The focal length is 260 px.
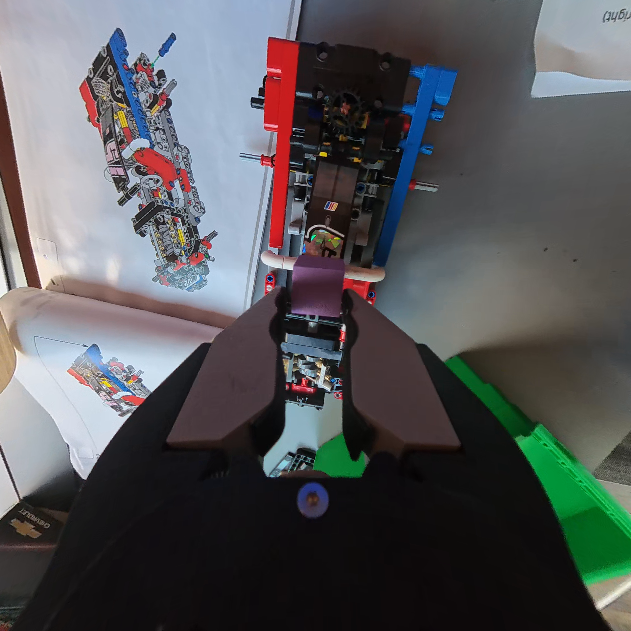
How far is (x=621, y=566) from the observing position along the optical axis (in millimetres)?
262

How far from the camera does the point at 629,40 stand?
15.4 centimetres

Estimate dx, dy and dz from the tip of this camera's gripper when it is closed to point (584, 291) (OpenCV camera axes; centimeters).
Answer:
(21.7, -0.5, 6.2)

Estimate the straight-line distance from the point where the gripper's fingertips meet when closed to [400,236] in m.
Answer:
0.10

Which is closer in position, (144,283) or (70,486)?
(144,283)

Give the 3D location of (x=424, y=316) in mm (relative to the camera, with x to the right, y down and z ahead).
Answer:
(96, 1, 234)

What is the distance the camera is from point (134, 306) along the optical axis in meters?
0.24

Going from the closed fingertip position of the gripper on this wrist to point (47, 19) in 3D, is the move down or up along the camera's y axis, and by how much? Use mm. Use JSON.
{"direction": "up", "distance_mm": 174}

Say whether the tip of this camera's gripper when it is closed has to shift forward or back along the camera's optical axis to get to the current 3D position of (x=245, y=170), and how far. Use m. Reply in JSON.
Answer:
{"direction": "forward", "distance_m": 0.042}

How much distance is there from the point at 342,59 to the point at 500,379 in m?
0.28

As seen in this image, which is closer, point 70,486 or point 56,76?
point 56,76

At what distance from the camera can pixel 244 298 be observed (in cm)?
23.4

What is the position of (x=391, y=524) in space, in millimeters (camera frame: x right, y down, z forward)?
(13, 37, 47)

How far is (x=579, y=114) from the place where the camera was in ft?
0.56

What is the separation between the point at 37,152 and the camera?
7.86 inches

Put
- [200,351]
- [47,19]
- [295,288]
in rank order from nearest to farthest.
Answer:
1. [200,351]
2. [295,288]
3. [47,19]

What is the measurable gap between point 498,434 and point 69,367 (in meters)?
0.31

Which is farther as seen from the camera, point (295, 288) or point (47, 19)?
point (47, 19)

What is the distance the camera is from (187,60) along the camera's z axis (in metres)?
0.17

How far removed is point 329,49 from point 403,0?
75 millimetres

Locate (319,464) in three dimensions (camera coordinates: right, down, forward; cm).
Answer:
(0.5, 15.7, 28.0)

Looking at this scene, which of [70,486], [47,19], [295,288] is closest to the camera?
[295,288]

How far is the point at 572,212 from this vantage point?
19.3 centimetres

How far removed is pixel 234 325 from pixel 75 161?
215 mm

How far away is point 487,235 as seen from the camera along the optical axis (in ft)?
0.67

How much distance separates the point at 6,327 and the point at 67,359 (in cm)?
4.5

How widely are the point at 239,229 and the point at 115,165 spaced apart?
10.1 cm
